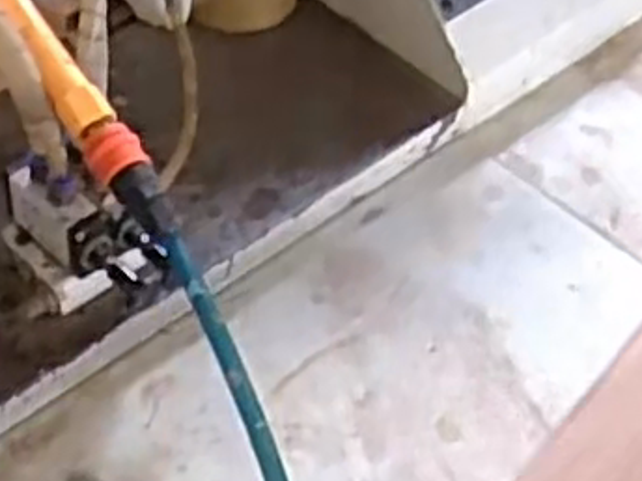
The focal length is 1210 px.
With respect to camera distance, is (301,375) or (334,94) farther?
(334,94)

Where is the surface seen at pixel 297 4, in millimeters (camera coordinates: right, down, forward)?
(-16, -161, 832)

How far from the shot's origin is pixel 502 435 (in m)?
0.649

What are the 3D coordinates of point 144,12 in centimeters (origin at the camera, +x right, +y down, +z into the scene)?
(-11.8, -15.3, 80.5)

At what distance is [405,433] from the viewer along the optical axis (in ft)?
2.124

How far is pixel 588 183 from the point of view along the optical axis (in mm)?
786

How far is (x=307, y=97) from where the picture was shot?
0.781 meters

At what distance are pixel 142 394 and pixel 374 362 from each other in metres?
0.129

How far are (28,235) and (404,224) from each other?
0.229m

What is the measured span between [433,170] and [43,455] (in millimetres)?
310

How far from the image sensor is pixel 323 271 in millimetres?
716

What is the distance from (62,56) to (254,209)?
0.575ft

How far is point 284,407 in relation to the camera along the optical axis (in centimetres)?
65.4

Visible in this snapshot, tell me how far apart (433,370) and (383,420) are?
44mm

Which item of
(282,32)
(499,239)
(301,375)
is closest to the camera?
(301,375)

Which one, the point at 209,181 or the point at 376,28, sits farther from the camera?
the point at 376,28

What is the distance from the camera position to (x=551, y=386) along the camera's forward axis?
26.34 inches

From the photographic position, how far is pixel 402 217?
29.46 inches

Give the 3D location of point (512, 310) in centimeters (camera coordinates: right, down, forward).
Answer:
(10.7, 4.0, 70.2)

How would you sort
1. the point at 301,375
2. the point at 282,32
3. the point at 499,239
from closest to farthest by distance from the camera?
the point at 301,375 < the point at 499,239 < the point at 282,32

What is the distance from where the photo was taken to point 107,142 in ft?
1.863

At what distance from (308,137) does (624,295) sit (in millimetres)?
208

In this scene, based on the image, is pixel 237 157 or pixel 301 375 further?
pixel 237 157
